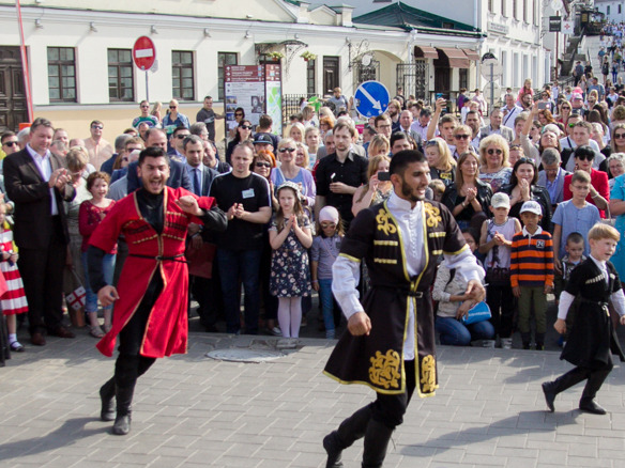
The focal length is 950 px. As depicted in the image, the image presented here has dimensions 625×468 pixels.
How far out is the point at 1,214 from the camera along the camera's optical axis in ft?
29.0

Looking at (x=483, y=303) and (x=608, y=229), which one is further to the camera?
(x=483, y=303)

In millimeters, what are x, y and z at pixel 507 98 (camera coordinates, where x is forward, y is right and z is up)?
(16597, 3429, 2371)

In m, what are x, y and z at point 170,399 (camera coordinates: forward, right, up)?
(7.51, -1.11, -1.30)

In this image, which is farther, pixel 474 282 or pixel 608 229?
pixel 608 229

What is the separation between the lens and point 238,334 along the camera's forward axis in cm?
963

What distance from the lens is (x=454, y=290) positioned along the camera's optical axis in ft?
29.7

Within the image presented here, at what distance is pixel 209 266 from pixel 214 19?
81.0 ft

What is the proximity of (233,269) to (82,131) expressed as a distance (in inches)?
844

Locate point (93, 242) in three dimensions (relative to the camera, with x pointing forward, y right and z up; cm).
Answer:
(679, -153, -6)

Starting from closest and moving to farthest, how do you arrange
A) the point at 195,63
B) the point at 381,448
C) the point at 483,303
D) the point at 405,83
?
the point at 381,448
the point at 483,303
the point at 195,63
the point at 405,83

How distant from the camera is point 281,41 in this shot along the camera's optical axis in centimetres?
3533

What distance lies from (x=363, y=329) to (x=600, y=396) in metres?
3.08

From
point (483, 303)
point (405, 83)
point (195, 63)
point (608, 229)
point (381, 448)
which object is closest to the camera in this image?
point (381, 448)

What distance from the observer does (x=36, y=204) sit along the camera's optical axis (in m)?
9.37

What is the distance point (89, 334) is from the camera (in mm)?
9685

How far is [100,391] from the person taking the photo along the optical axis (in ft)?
24.0

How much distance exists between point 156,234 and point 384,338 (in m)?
2.15

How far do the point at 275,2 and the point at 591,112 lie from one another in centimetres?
2262

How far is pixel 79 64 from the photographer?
29.5 m

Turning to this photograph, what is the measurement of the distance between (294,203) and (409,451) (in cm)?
379

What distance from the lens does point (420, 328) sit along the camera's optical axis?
5.44 metres

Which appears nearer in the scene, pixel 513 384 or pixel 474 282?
pixel 474 282
